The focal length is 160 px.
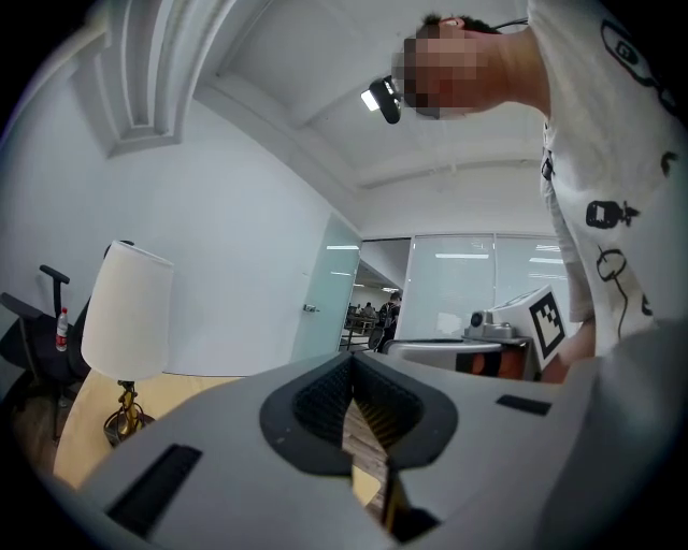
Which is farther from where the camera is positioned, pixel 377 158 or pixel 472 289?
pixel 377 158

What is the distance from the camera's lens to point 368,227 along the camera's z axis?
109.43 inches

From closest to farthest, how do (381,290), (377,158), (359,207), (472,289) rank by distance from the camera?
(472,289)
(377,158)
(359,207)
(381,290)

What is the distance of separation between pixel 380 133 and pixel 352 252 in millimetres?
1857

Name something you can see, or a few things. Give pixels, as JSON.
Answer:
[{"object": "white shade", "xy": [128, 310]}]

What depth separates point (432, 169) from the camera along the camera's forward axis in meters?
2.04

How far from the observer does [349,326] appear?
330.4cm

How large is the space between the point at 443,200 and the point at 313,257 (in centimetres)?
208.2

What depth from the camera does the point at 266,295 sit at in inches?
62.16

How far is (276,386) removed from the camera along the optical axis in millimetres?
66

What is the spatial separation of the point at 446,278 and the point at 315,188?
2125mm

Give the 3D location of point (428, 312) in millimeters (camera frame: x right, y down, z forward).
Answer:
(1014, 468, 1860)

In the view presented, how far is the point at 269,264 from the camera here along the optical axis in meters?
1.60

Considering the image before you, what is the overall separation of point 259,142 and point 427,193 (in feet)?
8.00

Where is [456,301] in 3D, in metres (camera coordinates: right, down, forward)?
(1.304, 0.320, 1.702)

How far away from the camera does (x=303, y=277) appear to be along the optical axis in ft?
6.35

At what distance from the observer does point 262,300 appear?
61.09 inches
